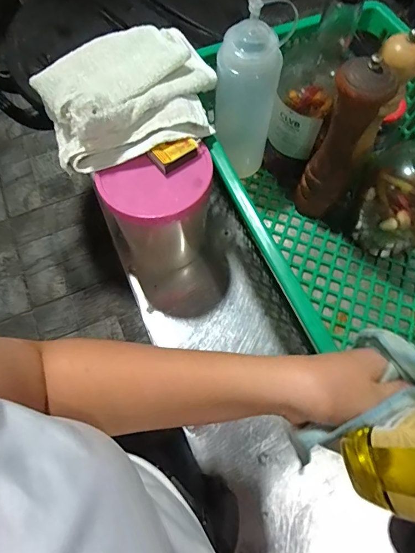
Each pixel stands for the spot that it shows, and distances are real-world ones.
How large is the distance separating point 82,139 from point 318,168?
1.034 ft

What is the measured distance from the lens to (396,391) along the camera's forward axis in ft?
0.956

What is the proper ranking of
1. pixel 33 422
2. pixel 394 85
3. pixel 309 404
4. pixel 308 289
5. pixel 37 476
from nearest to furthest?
pixel 37 476
pixel 33 422
pixel 309 404
pixel 394 85
pixel 308 289

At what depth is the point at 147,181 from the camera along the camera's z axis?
0.443m

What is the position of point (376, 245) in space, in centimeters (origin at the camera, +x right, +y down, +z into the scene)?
(25.6, -4.9, 59.2)

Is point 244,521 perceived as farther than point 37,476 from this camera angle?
Yes

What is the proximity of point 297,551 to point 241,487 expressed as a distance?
85 mm

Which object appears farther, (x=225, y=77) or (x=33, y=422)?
(x=225, y=77)

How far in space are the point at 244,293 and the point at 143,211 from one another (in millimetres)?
221

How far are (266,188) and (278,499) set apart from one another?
439 mm

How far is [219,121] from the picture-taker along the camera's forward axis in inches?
22.86

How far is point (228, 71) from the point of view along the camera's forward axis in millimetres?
478

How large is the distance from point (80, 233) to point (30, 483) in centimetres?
151.7

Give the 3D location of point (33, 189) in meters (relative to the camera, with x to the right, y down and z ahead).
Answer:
(-0.757, -0.386, 1.676)

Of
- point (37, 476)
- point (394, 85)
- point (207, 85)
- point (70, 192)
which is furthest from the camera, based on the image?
point (70, 192)

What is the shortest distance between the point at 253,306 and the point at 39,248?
1.213 m

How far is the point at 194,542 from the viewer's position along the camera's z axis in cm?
29.6

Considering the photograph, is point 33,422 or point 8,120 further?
point 8,120

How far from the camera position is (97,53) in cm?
48.5

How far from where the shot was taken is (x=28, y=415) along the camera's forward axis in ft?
0.720

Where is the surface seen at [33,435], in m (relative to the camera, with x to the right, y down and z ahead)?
(-0.091, 0.081, 0.212)

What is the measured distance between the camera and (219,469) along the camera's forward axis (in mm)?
492

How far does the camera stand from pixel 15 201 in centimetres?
160.3
